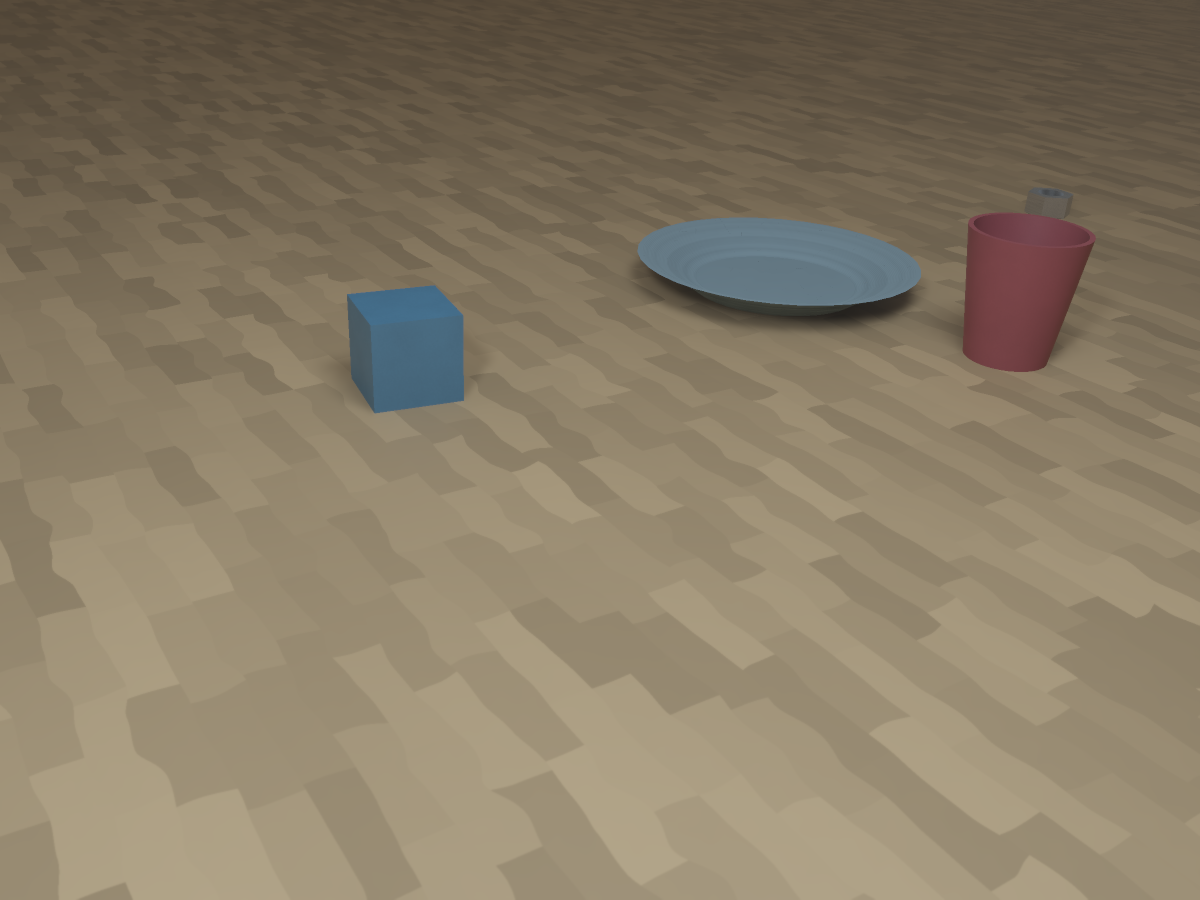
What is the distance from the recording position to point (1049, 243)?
691 mm

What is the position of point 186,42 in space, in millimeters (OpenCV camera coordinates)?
(-542, -534, 1572)

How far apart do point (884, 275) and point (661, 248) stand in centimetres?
14.8

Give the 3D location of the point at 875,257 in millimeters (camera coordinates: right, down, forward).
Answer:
(186, -130, 812)

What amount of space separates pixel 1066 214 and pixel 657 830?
2.588ft

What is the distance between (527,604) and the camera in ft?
1.481

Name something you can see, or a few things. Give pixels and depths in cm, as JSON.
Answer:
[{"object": "plate", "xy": [778, 264], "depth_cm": 82.3}, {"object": "cube", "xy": [406, 348], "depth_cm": 58.6}]

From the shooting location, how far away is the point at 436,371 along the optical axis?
59.8 cm

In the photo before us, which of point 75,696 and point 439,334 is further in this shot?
point 439,334

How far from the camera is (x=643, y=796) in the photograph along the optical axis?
363 mm

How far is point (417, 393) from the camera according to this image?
1.964ft

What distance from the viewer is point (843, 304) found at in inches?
27.83

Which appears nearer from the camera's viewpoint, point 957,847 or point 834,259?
point 957,847

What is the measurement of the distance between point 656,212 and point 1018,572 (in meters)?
0.527

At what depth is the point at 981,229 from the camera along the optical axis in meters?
0.689

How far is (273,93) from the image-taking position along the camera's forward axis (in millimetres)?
1296

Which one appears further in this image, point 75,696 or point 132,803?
point 75,696

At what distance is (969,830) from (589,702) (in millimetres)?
125
